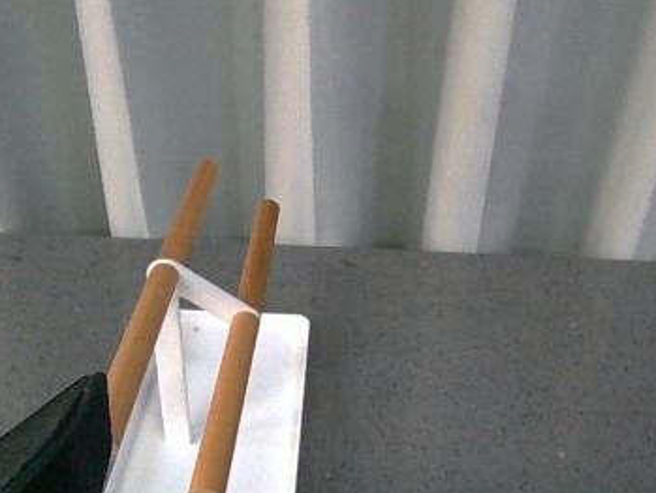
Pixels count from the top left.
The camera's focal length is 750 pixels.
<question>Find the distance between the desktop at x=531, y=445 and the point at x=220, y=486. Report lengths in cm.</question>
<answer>roughly 25.3 centimetres</answer>
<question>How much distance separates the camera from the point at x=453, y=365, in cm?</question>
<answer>That's 54.7 centimetres.</answer>
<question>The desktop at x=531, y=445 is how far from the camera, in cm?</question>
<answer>About 48.2 centimetres from the camera.</answer>
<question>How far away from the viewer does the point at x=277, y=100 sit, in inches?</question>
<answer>Looks like 24.3 inches.</answer>
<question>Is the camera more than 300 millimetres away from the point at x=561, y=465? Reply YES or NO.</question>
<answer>YES</answer>
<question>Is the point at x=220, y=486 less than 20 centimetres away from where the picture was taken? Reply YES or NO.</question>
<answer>NO</answer>
